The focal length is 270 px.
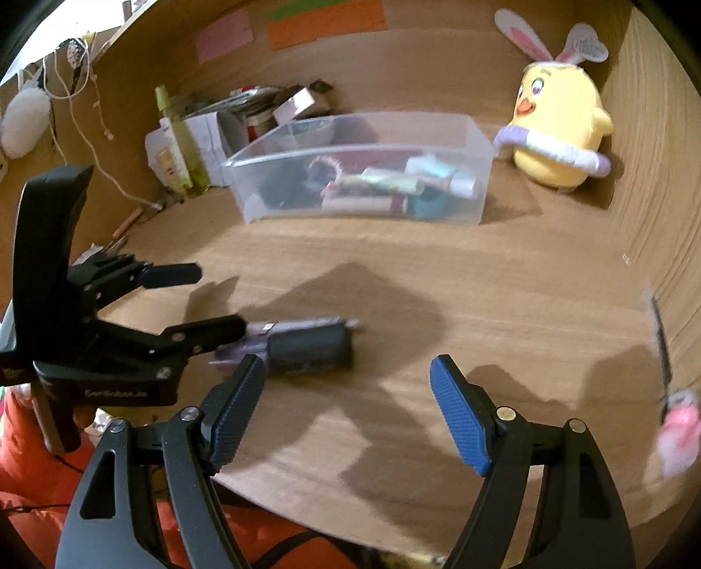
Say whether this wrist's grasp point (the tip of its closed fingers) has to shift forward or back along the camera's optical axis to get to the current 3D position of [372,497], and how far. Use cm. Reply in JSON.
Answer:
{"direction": "back", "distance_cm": 3.0}

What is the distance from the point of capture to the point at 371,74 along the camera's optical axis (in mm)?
333

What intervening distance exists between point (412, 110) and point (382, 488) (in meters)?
0.476

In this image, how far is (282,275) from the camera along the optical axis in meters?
0.217

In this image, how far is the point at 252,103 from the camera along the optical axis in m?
0.325

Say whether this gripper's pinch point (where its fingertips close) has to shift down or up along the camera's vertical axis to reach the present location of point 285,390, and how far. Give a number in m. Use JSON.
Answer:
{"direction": "down", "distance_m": 0.021}

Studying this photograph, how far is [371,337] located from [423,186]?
13.8 cm

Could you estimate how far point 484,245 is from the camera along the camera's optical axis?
0.206 meters

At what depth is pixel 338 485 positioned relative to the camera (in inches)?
4.17

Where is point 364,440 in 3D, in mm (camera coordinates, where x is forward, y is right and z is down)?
(121, 9, 75)

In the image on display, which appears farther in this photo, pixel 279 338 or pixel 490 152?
pixel 490 152

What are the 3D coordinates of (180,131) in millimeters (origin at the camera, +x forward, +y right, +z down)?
(319, -265, -256)

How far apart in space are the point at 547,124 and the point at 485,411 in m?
0.307

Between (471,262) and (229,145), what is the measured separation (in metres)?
0.376

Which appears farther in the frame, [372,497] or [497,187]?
[497,187]

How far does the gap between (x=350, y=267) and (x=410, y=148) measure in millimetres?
108

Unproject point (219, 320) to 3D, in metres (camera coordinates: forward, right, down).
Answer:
(0.145, -0.074, 0.017)

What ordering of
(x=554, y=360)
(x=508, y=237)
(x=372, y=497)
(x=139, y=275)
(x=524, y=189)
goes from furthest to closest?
(x=524, y=189)
(x=508, y=237)
(x=139, y=275)
(x=554, y=360)
(x=372, y=497)

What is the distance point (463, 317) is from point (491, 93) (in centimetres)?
37.9

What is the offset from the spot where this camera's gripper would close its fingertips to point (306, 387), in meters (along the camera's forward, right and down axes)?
(0.018, -0.024, 0.018)

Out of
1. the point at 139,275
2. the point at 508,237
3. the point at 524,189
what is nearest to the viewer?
the point at 139,275

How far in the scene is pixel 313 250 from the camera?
234 millimetres

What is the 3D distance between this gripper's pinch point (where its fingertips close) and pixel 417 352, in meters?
0.046

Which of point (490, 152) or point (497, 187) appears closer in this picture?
point (490, 152)

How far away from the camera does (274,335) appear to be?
0.146m

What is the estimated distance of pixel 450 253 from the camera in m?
0.204

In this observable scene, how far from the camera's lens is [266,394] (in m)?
0.147
